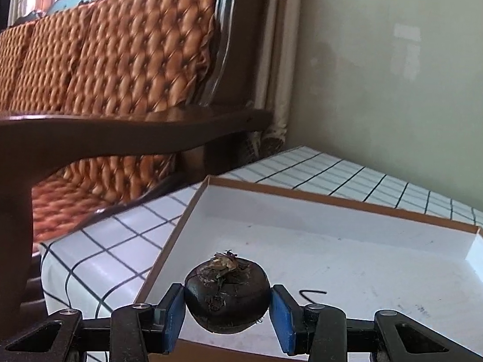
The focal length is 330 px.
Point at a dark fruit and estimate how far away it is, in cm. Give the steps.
Location: (227, 291)
Edges: (192, 316), (263, 270)
Size in pixels = √((263 − 192)² + (316 − 270)²) = 85 px
Actual size ≈ 3.7 cm
Distance from the camera = focal length × actual size / size in pixels = 330 × 3.7 / 85 = 14.4 cm
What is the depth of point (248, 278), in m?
0.142
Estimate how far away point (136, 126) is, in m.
0.388
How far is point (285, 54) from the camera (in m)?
0.625
